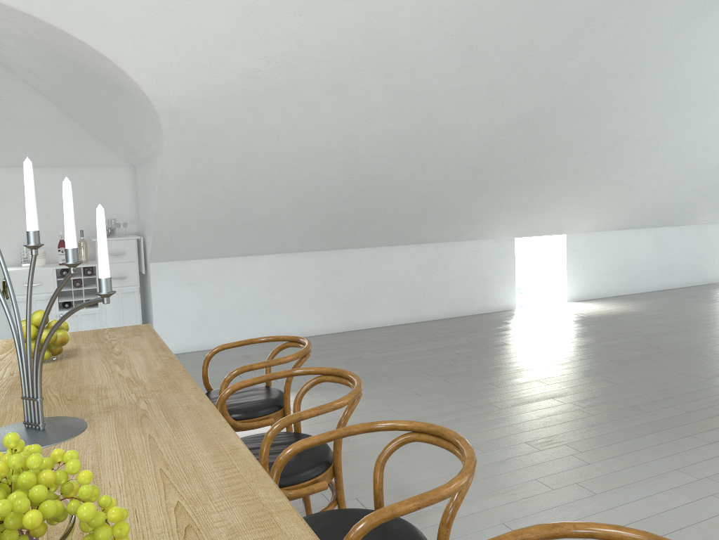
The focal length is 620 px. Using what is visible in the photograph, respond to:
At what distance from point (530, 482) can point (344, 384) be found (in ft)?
4.03

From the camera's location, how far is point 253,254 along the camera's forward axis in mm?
6357

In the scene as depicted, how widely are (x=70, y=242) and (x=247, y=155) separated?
140 inches

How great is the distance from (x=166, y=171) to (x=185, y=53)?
46.7 inches

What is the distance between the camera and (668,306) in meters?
7.65

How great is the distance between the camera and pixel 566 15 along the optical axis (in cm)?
475

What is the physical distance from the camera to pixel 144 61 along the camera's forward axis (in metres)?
4.00

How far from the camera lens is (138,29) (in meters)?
3.79

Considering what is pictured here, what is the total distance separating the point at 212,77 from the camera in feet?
14.0

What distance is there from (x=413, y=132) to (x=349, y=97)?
828 millimetres

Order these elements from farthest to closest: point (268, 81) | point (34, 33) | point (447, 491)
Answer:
point (268, 81) > point (34, 33) > point (447, 491)

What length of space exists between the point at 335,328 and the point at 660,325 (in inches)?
136

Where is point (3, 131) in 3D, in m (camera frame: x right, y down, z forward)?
(-3.27, -1.10, 5.70)

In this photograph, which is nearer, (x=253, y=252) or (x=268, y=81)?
(x=268, y=81)

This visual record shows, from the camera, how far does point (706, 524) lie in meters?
2.61

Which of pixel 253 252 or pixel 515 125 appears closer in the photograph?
pixel 515 125

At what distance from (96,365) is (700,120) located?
659 cm

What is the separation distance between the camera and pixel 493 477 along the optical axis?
123 inches

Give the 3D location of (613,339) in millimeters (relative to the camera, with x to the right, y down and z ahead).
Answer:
(2462, 852, 6036)

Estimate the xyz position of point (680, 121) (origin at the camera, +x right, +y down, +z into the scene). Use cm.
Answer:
(339, -136, 658)

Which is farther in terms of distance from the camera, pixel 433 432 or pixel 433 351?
pixel 433 351

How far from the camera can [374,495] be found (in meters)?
1.89

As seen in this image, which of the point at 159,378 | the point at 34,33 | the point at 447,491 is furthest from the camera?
the point at 34,33
